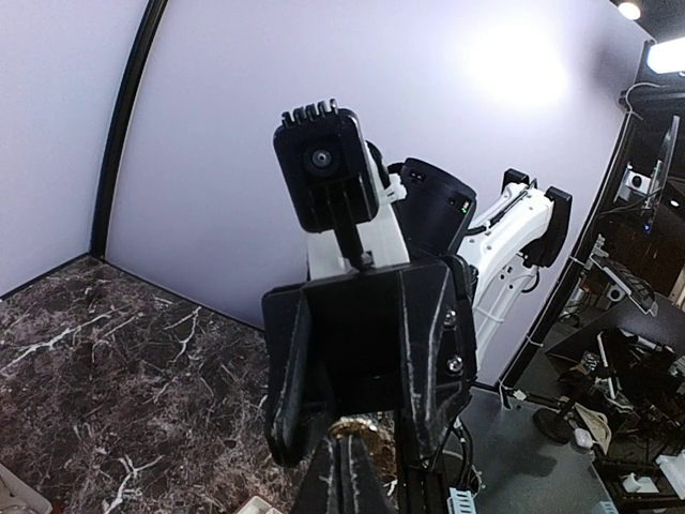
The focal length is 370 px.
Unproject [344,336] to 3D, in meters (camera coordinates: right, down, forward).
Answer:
(0.005, 0.036, 0.167)

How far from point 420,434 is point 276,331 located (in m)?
0.069

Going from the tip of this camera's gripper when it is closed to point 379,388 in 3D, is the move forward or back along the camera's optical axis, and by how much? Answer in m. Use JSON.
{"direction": "forward", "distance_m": 0.074}

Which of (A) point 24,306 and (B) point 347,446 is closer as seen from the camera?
(B) point 347,446

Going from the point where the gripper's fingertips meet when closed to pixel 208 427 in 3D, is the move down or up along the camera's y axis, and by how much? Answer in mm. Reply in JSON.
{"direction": "down", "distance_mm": 173}

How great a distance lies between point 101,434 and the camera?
0.351 metres

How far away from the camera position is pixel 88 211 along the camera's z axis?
69.0 centimetres

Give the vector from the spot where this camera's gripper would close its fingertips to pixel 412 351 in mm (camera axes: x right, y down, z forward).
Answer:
(23, -24, 21)

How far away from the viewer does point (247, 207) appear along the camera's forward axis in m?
0.709

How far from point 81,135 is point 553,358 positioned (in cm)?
404.8

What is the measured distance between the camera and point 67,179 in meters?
0.585

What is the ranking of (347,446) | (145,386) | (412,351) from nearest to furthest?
(347,446)
(412,351)
(145,386)

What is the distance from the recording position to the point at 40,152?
48.0 cm

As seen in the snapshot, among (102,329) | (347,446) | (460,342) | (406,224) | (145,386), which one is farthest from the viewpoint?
(102,329)

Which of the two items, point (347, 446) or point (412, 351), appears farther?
point (412, 351)

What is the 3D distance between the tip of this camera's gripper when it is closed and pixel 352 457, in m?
0.014

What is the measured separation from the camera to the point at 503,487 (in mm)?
484

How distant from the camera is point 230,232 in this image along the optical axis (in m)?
0.729

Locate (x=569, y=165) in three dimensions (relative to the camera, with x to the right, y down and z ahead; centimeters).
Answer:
(46.8, -18.4, 60.8)

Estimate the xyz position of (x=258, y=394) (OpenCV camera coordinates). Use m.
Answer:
(-0.116, 0.211, 0.538)

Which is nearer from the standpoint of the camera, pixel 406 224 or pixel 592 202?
pixel 406 224

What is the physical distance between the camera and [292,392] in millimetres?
113

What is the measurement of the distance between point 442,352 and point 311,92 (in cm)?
59.9

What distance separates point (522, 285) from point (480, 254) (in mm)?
186

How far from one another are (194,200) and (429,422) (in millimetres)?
719

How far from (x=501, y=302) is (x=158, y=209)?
68.5 cm

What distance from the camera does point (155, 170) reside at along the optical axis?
0.708 m
